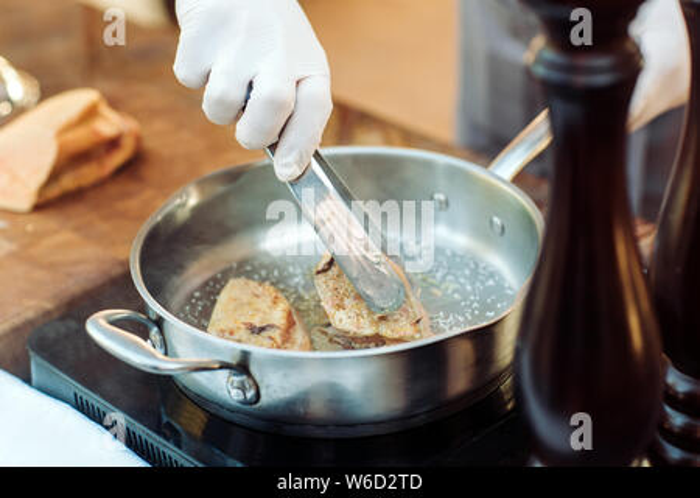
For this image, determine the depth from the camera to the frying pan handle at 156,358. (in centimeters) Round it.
77 centimeters.
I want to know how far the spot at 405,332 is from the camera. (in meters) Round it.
0.87 meters.
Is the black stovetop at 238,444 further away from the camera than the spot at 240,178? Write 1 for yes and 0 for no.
0
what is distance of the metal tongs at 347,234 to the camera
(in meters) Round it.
0.86 meters.
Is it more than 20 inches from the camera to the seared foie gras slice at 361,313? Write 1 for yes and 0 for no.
1
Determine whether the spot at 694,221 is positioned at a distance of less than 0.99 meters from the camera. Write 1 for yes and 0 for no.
1
